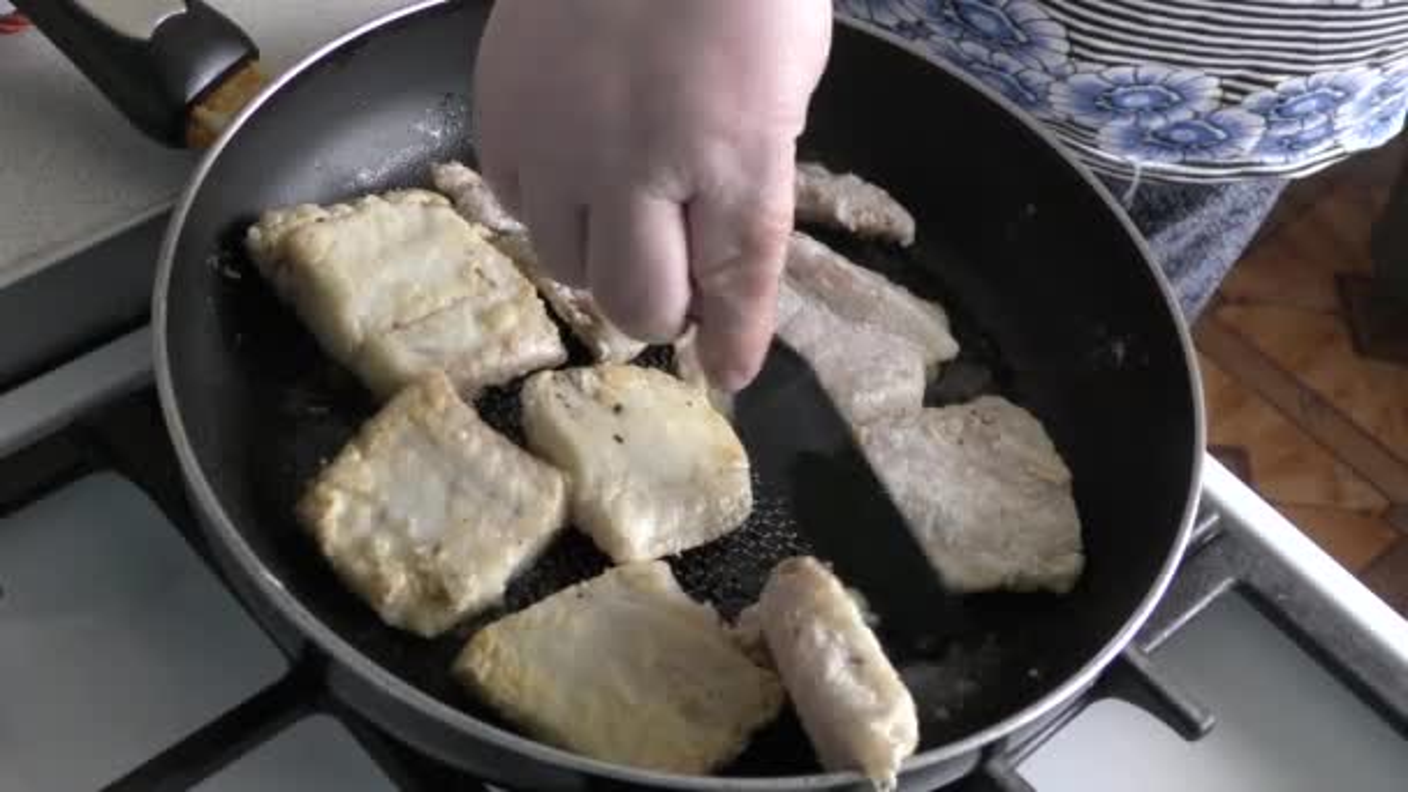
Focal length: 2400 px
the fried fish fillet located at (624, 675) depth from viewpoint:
60 centimetres.
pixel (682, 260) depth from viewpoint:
55 centimetres.
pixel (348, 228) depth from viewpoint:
68 centimetres.
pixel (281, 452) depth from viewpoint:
65 centimetres.
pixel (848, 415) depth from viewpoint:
70 centimetres.
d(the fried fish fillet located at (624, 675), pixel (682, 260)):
11 centimetres.
